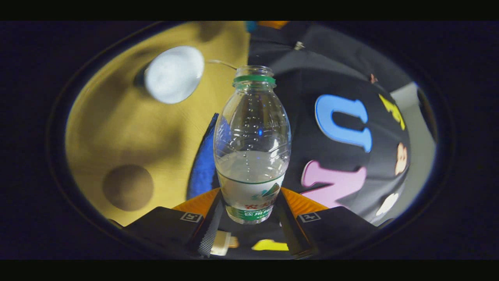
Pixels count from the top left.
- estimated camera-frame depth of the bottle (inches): 3
